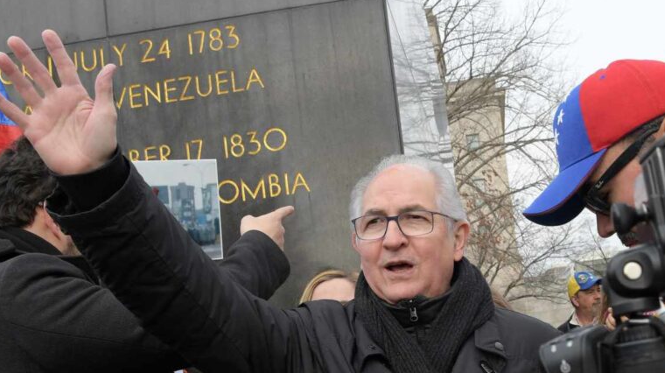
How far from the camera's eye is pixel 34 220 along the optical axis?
274cm

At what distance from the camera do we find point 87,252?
1837mm

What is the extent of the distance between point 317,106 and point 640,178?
161 inches

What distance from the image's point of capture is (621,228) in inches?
54.4

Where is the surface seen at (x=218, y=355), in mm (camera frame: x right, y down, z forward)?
(-249, 369, 2003)

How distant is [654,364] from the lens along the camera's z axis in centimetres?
132

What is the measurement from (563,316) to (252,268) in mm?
50244

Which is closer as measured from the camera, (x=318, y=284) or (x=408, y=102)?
(x=318, y=284)

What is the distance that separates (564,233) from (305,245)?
73.3 feet

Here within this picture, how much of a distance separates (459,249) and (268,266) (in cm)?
59

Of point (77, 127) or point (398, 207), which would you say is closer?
point (77, 127)

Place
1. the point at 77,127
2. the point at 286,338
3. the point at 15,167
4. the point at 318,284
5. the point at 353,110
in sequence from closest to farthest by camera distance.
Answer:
the point at 77,127 → the point at 286,338 → the point at 15,167 → the point at 318,284 → the point at 353,110

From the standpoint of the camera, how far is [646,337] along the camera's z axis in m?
1.35

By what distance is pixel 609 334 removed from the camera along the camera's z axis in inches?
54.6

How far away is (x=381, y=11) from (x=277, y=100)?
82 centimetres

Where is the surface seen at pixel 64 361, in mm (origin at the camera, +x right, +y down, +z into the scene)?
(-693, 451, 2379)

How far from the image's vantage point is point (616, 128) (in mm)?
1966

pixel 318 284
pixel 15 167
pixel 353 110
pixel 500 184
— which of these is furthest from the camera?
pixel 500 184

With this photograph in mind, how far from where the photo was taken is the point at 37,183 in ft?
8.98

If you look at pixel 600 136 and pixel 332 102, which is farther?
pixel 332 102

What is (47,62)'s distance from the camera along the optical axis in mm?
5814

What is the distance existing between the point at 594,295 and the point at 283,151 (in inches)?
117

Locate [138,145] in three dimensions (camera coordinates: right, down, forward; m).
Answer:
(-1.18, -0.25, 5.58)
